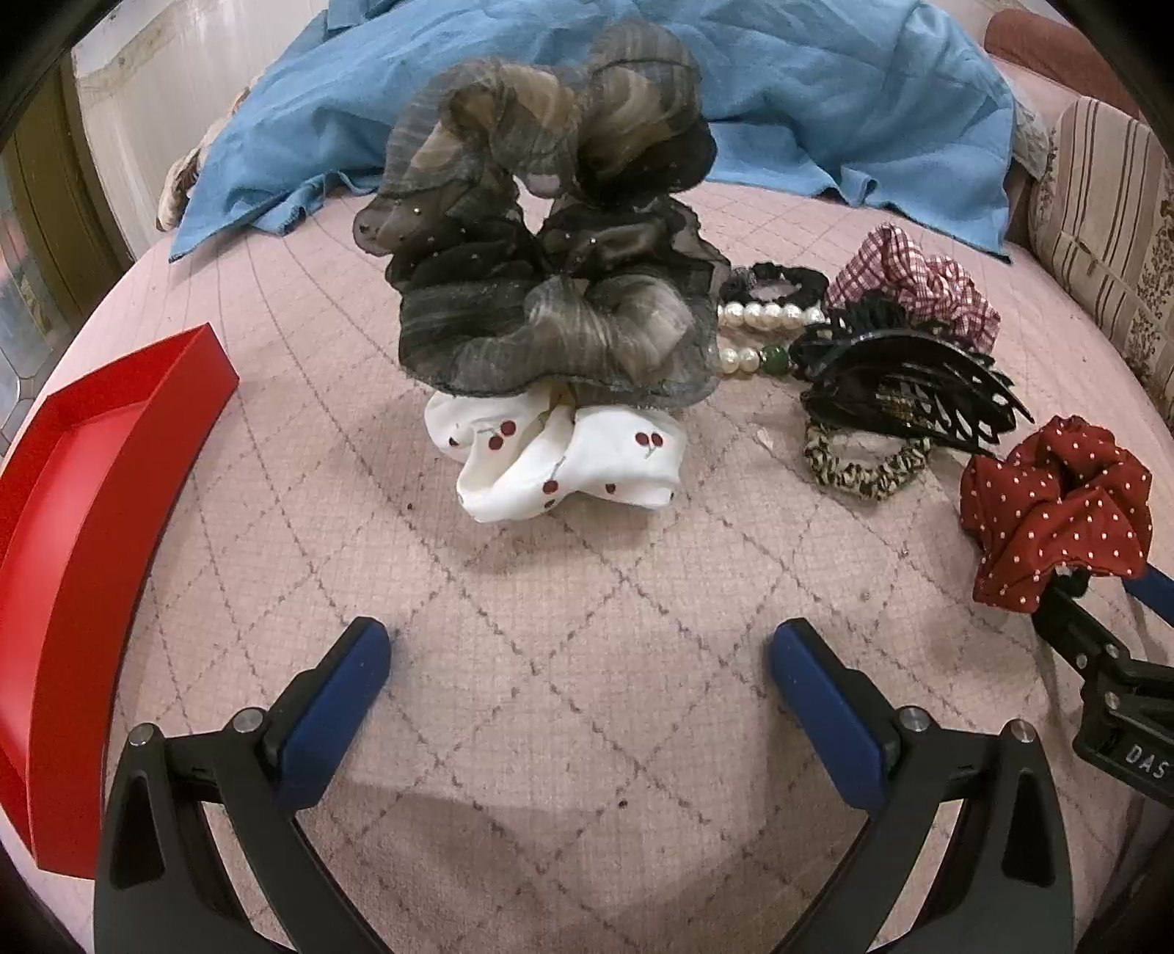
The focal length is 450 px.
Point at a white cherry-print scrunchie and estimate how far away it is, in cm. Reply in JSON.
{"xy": [566, 456], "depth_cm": 9.9}
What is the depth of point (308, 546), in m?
0.119
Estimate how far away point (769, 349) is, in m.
0.154
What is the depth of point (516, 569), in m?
0.115
